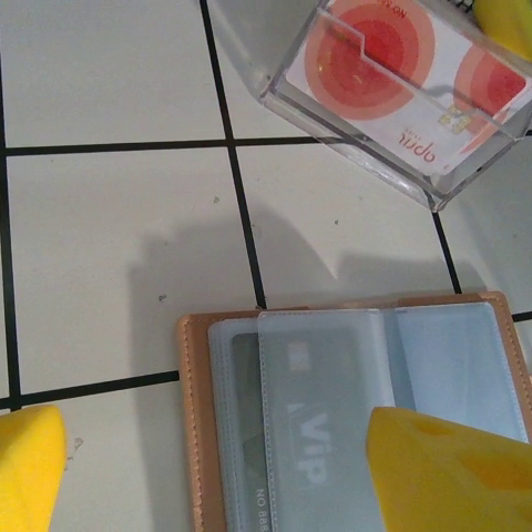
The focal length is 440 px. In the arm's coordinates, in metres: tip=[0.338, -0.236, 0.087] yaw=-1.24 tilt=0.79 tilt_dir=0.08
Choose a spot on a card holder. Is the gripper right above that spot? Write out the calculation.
Card holder: at (194, 421)
Where the gripper would land: (164, 416)
Gap right in the picture ≈ 0.011 m
Gap up in the picture ≈ -0.002 m
Picture right, in the arm's axes = (cos(yaw), sin(yaw)) = (cos(-1.24), sin(-1.24)) = (0.325, -0.946)
Picture up, in the arm's axes = (-sin(yaw), cos(yaw)) = (0.946, 0.325)
Move = gap right × picture right + gap up × picture up = 0.011 × (0.325, -0.946) + (-0.002) × (0.946, 0.325) = (0.002, -0.011) m
Goal = tip + move = (0.338, -0.236) + (0.002, -0.011) = (0.340, -0.247) m
Length of the move = √(0.002² + (-0.011)²) = 0.011 m
Lined up (within 0.02 m)? 0.011 < 0.02, so yes
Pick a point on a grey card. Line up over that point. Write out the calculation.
Grey card: at (321, 443)
Where the gripper would land: (164, 416)
Gap right in the picture ≈ 0.059 m
Gap up in the picture ≈ -0.011 m
Picture right, in the arm's axes = (cos(yaw), sin(yaw)) = (cos(-1.24), sin(-1.24)) = (0.325, -0.946)
Picture up, in the arm's axes = (-sin(yaw), cos(yaw)) = (0.946, 0.325)
Move = gap right × picture right + gap up × picture up = 0.059 × (0.325, -0.946) + (-0.011) × (0.946, 0.325) = (0.009, -0.059) m
Goal = tip + move = (0.338, -0.236) + (0.009, -0.059) = (0.347, -0.295) m
Length of the move = √(0.009² + (-0.059)²) = 0.060 m
Lined up before moving (within 0.02 m)? 0.060 ≥ 0.02, so no
